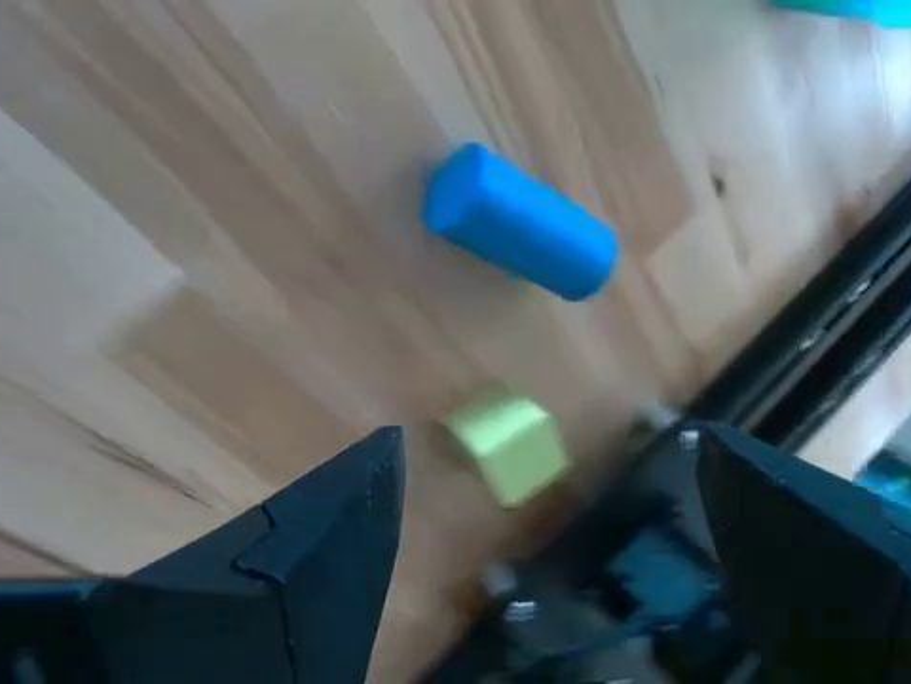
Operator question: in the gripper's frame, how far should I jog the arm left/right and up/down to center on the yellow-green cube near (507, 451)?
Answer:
Left by 0.7 centimeters, down by 5.9 centimeters.
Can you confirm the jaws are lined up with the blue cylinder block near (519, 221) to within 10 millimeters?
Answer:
No.
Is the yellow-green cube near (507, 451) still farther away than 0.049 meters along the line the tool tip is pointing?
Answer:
Yes.
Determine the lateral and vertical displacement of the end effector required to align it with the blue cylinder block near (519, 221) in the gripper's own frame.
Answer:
Left by 0.4 centimeters, up by 2.4 centimeters.
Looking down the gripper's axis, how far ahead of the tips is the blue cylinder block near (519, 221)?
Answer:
9.6 centimeters.
